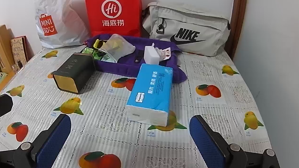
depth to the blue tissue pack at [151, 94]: 309 millimeters
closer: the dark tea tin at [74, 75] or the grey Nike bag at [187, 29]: the dark tea tin
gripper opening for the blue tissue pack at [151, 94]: 85 millimeters
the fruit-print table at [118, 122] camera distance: 322 millimeters
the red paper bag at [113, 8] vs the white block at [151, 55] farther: the red paper bag
